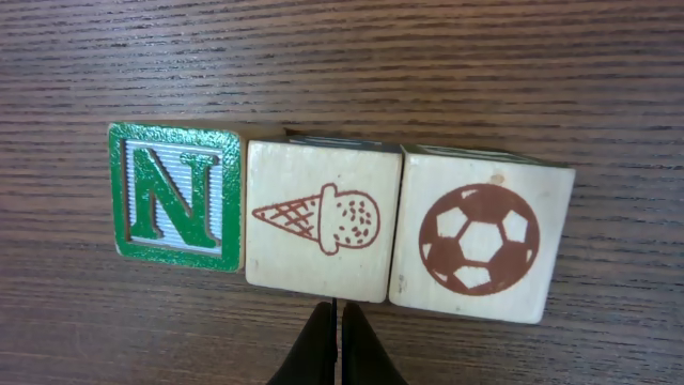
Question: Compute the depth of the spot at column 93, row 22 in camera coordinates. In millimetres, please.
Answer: 99 mm.

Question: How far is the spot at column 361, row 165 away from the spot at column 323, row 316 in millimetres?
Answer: 39 mm.

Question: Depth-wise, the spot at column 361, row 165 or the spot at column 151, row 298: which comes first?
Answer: The spot at column 361, row 165.

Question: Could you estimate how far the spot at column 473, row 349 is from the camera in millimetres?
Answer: 101 mm.

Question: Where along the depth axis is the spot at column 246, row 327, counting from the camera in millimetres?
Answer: 112 mm.

